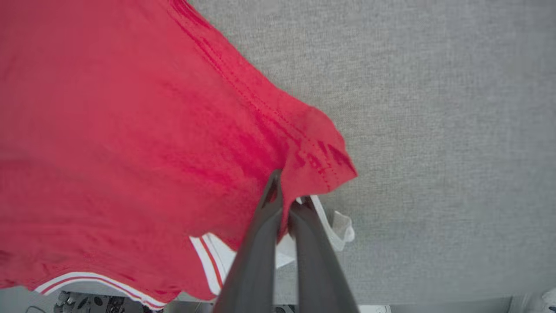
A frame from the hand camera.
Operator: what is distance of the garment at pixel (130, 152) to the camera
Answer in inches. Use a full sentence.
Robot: The depth of the garment at pixel (130, 152) is 6 in.
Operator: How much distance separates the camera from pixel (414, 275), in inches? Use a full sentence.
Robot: From the viewpoint of this photo, pixel (414, 275) is 6 in away.
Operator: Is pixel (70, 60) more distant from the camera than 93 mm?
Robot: Yes
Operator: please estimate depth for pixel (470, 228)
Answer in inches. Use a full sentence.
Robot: From the lens, pixel (470, 228) is about 6 in away.
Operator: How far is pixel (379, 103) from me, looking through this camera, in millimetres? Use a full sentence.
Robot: The camera sees pixel (379, 103) at a depth of 133 mm.
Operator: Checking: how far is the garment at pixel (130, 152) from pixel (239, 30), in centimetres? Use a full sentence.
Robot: The estimated distance from pixel (239, 30) to the garment at pixel (130, 152) is 11 cm.
